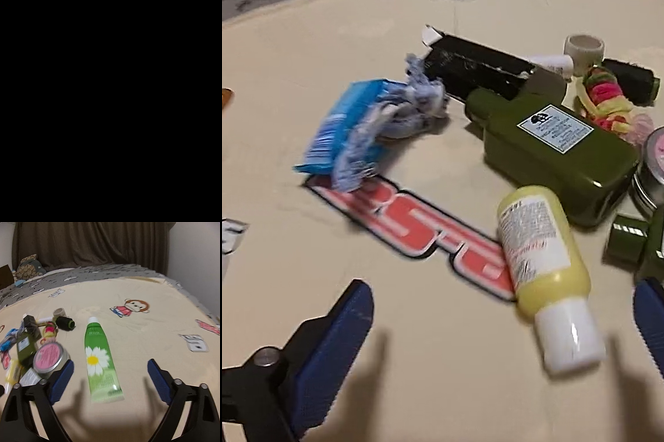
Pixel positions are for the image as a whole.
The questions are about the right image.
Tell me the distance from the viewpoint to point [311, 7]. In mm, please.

409 mm

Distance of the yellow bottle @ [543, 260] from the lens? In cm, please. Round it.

13 cm

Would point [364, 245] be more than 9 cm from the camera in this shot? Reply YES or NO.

YES

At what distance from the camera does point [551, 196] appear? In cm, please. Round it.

15 cm

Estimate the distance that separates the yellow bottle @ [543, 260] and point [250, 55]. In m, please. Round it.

0.40 m

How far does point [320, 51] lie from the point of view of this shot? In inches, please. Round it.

13 in

